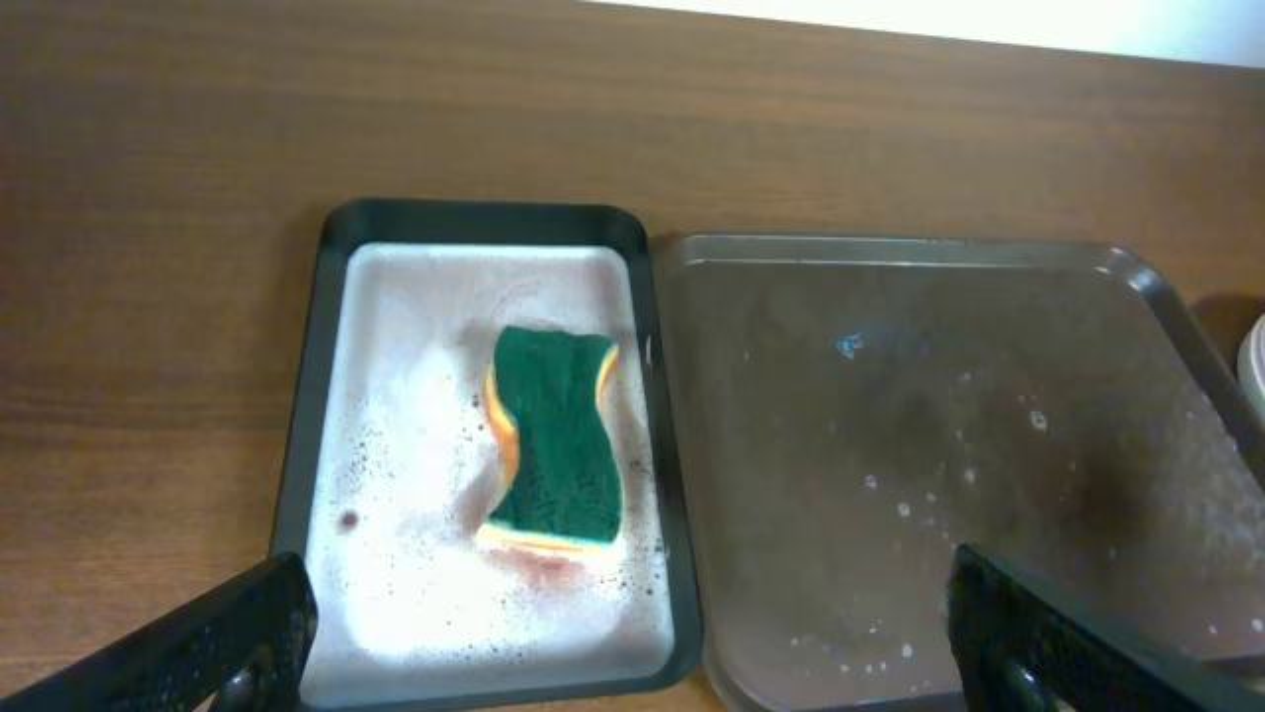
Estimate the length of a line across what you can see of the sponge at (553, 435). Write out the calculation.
Real span ≈ 11.6 cm
Edge pixels: (549, 549), (558, 331)
Span in the image = √((558 - 549)² + (549 - 331)²) = 218 px
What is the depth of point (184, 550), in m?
0.30
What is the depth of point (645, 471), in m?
0.35
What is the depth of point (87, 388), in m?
0.33
